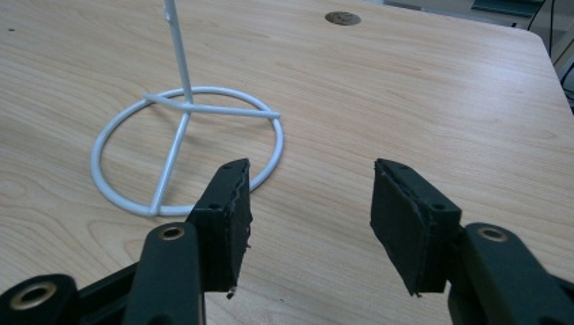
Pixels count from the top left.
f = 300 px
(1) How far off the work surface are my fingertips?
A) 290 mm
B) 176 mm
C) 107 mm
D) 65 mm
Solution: D) 65 mm
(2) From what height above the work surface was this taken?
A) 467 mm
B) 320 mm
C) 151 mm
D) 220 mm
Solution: C) 151 mm
